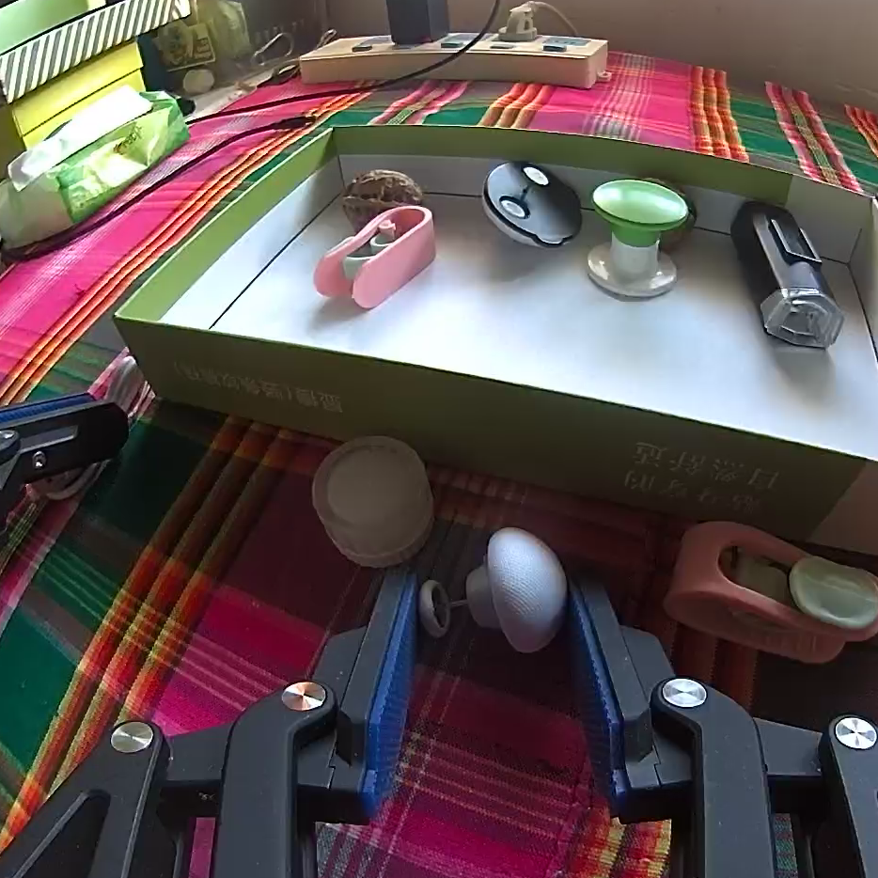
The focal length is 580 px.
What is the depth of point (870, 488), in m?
0.107
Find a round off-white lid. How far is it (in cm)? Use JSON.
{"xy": [372, 493], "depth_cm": 12.8}
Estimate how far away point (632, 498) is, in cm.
13.6
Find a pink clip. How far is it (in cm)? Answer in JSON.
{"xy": [383, 269], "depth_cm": 19.1}
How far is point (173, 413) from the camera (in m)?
0.173
